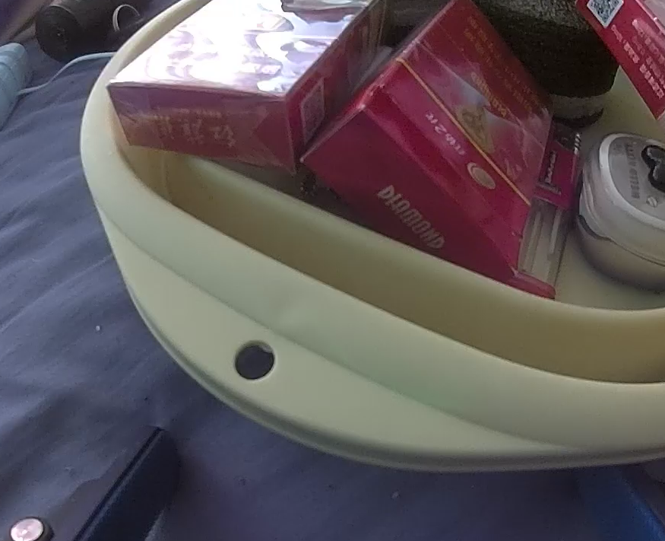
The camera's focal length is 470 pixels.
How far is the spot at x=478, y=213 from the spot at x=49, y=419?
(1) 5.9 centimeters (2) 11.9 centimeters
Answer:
(2)
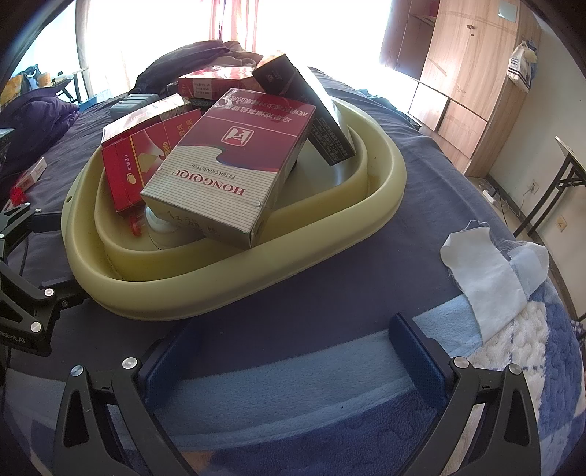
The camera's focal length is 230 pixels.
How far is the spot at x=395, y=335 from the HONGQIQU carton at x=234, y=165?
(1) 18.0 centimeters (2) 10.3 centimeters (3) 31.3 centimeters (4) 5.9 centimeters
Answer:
(2)
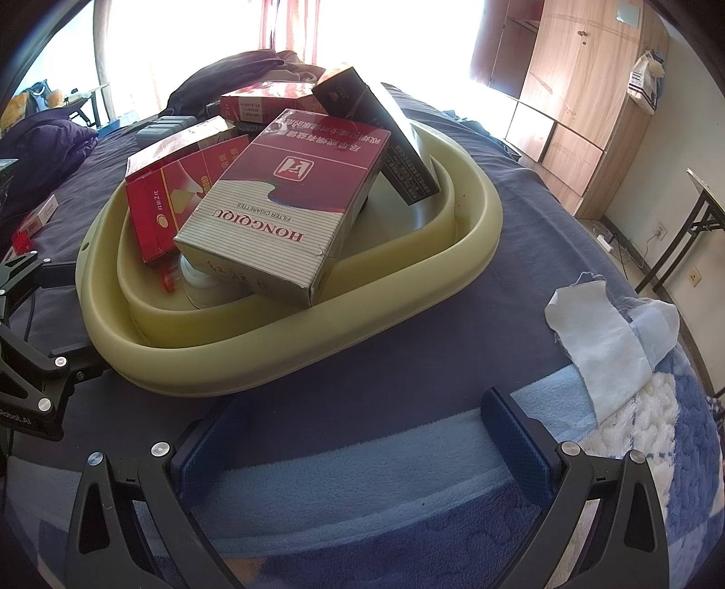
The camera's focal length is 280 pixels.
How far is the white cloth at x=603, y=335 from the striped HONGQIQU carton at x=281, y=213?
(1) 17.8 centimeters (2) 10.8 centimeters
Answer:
(1)
